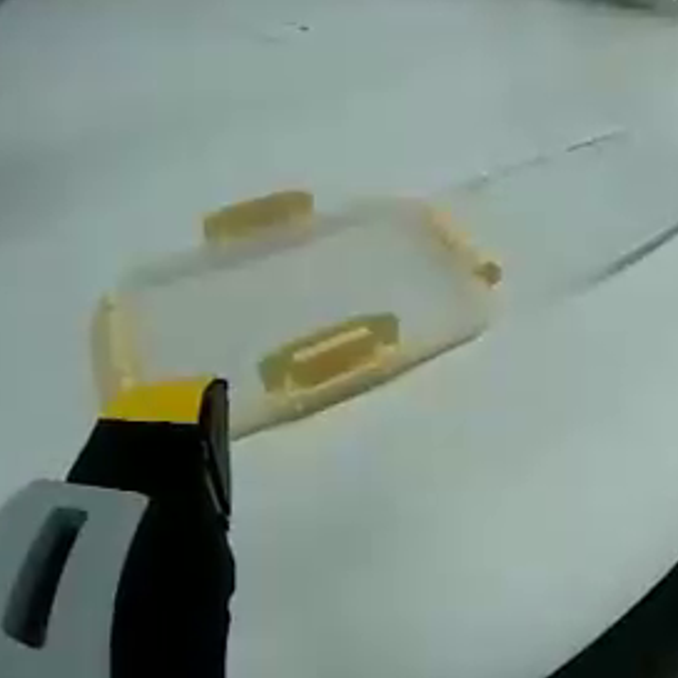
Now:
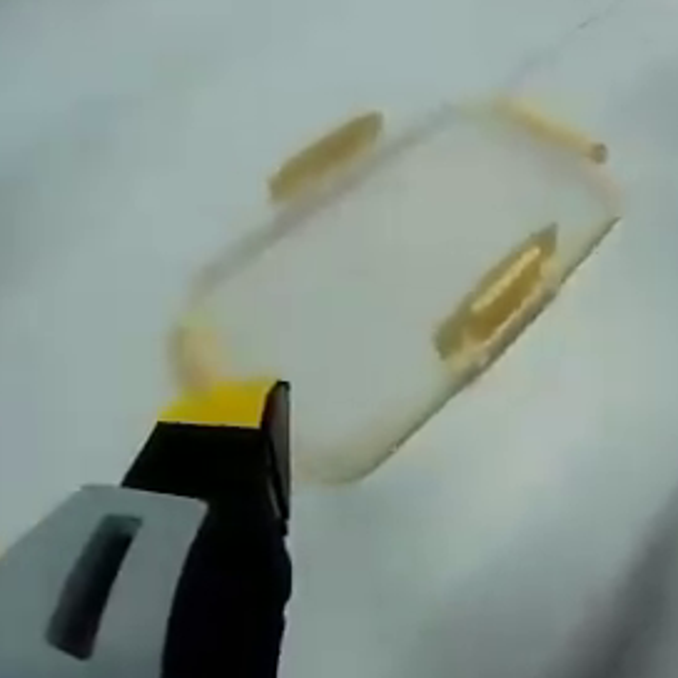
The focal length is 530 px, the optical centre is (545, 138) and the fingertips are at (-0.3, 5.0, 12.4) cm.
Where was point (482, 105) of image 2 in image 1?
[408, 209]
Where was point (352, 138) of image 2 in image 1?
[284, 207]
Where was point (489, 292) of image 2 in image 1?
[310, 349]
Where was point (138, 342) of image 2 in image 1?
[75, 302]
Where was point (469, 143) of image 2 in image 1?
[383, 238]
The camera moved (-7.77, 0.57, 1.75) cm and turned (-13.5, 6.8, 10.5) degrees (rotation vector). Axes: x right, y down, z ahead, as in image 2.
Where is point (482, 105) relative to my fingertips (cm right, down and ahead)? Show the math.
In image 1: (408, 209)
Lens distortion: small
Corrected for the turn = (408, 209) rotated by (13.5, -6.8, -10.5) degrees = (345, 115)
Shift in x = 345 − 482 = -137 px
Pixels from centre = 345 − 545 = -200 px
Depth = (focal length × move right − pixels from centre × move ahead) / shift = (530 × (-7.77) − (-200) × 1.75) / (-137) = (-4118.1 − (-350)) / (-137) = -3768.1 / (-137) = 27.5 cm
Right of the camera = (x − centre x) × depth / focal length = (482 − 545) × 27.5 / 530 = -3.3 cm
Down from the camera = (y − centre y) × depth / focal length = (105 − 138) × 27.5 / 530 = -1.7 cm
From the fingertips = (right, down, depth) − fingertips = (-3.3, -1.7, 27.5) − (-0.3, 5.0, 12.4) = (-3.0, -6.7, 15.1) cm
Between the fingers? no
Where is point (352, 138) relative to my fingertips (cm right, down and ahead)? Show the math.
In image 1: (284, 207)
Lens distortion: too large to triangulate
Depth by eye ≈ 21.1 cm
Right of the camera ≈ -8.0 cm
Down from the camera ≈ 0.0 cm
From the fingertips = (right, down, depth) − fingertips = (-8.0, 0.0, 21.1) − (-0.3, 5.0, 12.4) = (-7.7, -5.0, 8.7) cm
Between the fingers? no
